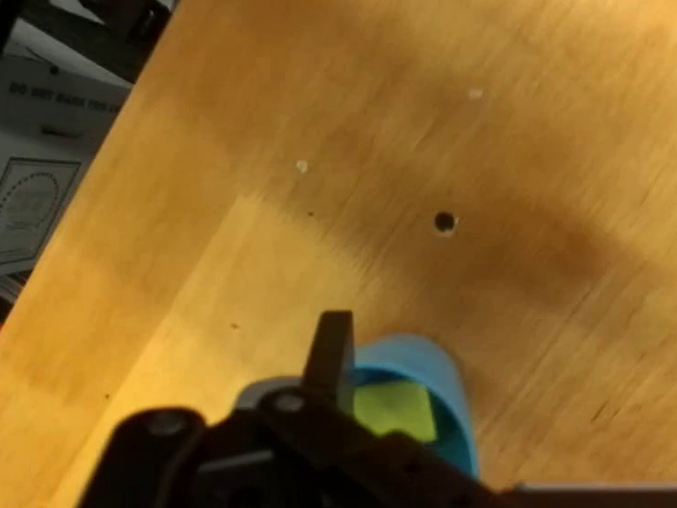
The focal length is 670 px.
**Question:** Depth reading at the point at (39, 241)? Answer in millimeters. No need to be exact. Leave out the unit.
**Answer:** 1090

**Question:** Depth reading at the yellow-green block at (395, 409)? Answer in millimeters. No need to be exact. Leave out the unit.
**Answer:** 274

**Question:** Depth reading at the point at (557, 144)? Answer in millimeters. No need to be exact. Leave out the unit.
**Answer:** 275

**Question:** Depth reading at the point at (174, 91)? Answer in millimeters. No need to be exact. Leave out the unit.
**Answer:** 312

